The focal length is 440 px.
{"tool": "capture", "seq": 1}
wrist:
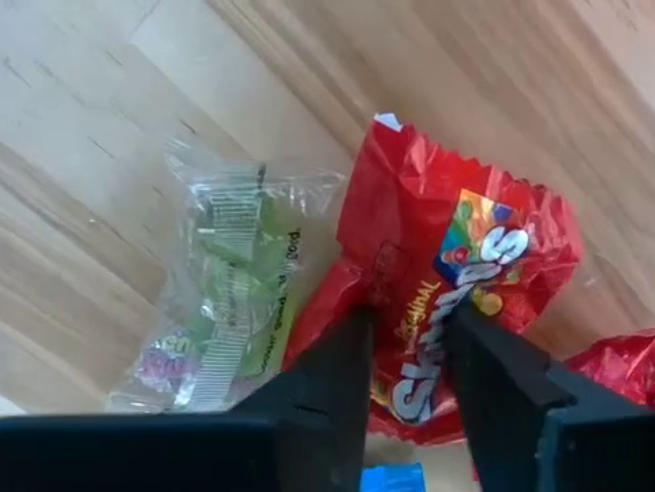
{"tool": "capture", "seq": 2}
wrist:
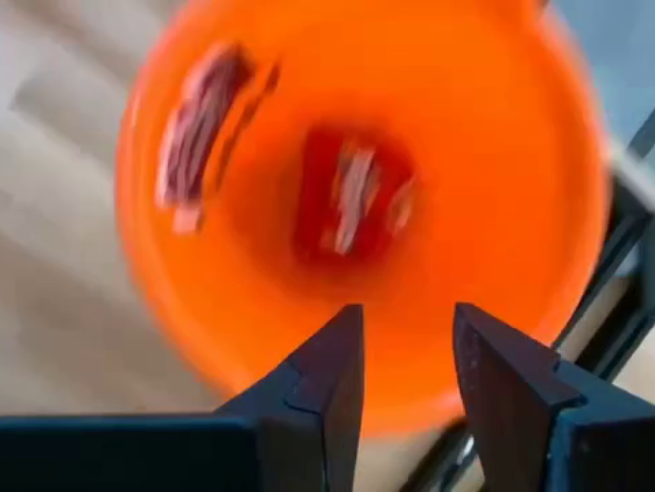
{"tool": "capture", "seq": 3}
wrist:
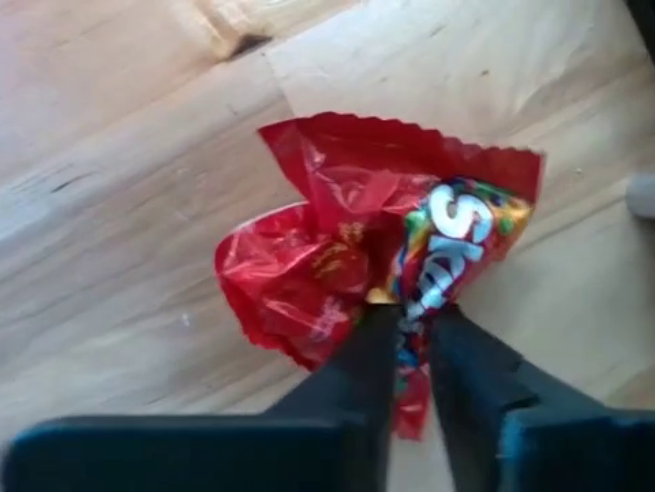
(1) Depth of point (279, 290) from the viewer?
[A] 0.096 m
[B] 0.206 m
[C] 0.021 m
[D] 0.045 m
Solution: [A]
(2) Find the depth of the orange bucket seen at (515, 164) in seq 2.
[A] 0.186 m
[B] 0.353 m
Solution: [A]
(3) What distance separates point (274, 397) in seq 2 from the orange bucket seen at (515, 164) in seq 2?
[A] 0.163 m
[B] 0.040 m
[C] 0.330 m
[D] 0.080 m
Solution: [A]
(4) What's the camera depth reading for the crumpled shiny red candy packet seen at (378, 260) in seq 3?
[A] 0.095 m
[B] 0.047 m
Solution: [A]
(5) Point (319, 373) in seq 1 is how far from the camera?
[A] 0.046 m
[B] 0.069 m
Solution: [B]
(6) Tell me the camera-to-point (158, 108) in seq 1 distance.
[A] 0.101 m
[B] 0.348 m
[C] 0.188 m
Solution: [A]
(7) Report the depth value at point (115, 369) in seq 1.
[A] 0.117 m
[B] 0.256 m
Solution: [A]
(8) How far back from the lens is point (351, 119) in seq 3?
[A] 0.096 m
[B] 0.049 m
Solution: [A]
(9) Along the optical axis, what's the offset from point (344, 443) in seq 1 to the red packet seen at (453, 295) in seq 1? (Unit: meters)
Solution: 0.026 m
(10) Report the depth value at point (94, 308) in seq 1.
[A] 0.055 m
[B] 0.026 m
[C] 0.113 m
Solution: [C]
